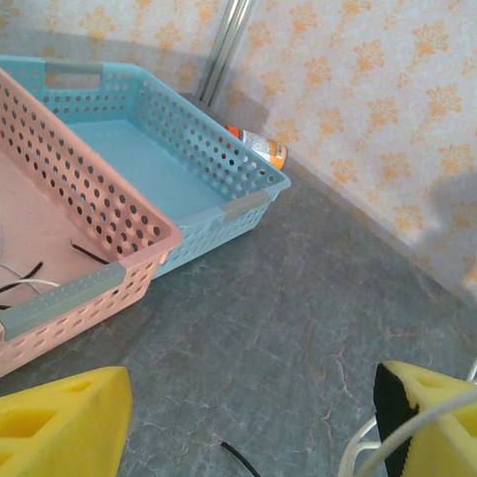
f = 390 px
[request] left or right for the pink basket at pixel column 52, row 194
[reply] left
[request] Would the hand remain short of the pink basket at pixel column 52, row 194 following a 10 cm forward move along its axis? Write 1 for yes and 0 for no.
[reply] 1
